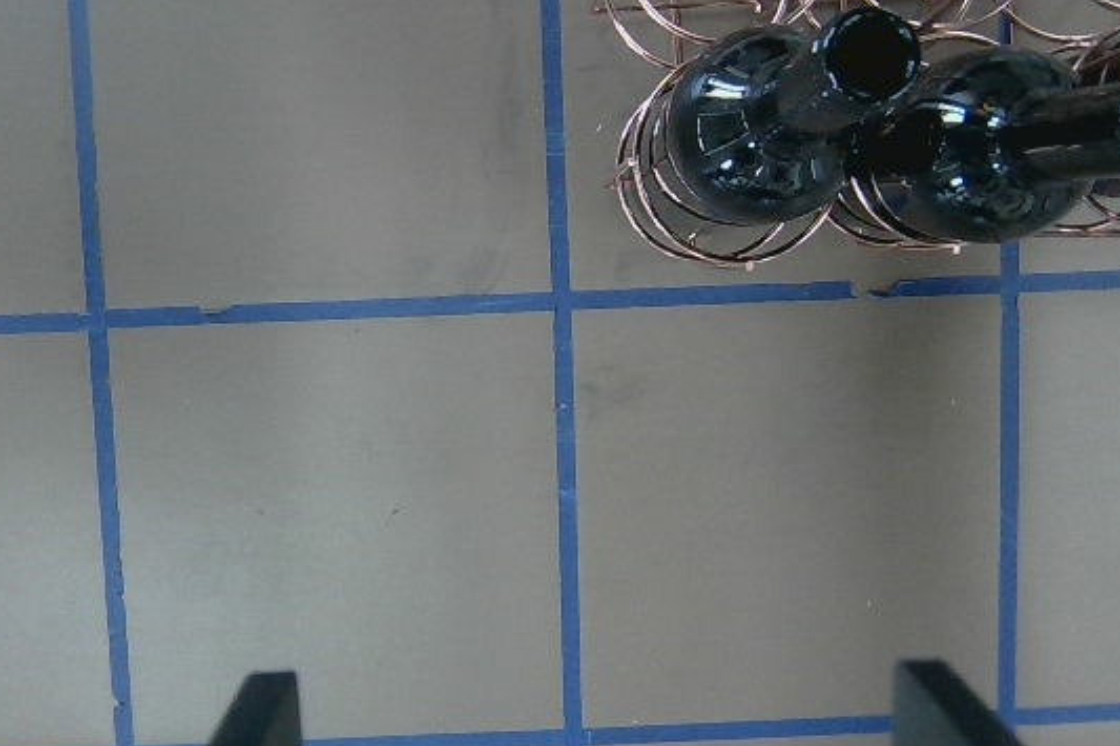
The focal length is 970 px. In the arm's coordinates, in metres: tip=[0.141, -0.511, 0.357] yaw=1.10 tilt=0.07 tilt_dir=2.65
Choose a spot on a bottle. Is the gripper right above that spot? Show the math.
Bottle: pixel (761, 108)
Where the gripper would land: (542, 425)
Offset right in the picture: about 0.069 m
Offset up in the picture: about 0.126 m
Picture right, in the arm's axes = (cos(yaw), sin(yaw)) = (cos(1.10), sin(1.10)) = (0.454, 0.891)
Picture up, in the arm's axes = (-sin(yaw), cos(yaw)) = (-0.891, 0.454)
Move = offset right * picture right + offset up * picture up = 0.069 * (0.454, 0.891) + 0.126 * (-0.891, 0.454) = (-0.081, 0.119) m
Target = tip + move = (0.141, -0.511) + (-0.081, 0.119) = (0.060, -0.392) m
Distance to move = sqrt((-0.081)^2 + 0.119^2) = 0.144 m
Lined up (within 0.02 m)? 0.144 >= 0.02, so no
